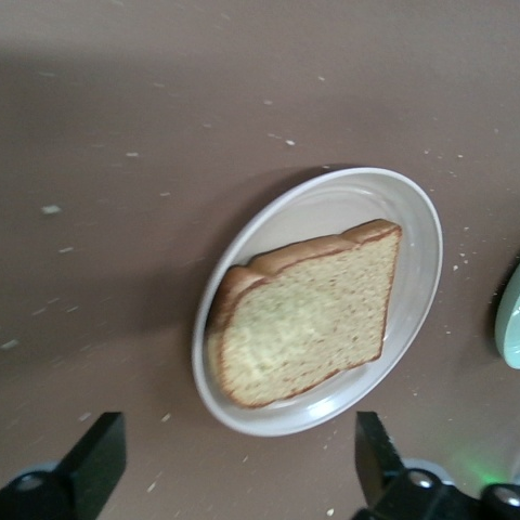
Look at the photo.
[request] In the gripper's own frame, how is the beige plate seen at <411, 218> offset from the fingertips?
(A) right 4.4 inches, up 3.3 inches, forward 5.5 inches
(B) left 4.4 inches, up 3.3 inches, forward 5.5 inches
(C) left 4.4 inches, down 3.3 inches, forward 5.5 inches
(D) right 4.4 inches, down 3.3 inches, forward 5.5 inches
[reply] (A)
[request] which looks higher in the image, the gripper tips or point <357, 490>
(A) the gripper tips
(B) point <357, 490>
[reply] (A)
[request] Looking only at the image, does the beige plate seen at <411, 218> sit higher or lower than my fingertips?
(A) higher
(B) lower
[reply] (A)
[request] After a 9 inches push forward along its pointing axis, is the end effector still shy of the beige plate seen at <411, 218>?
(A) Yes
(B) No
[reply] (B)
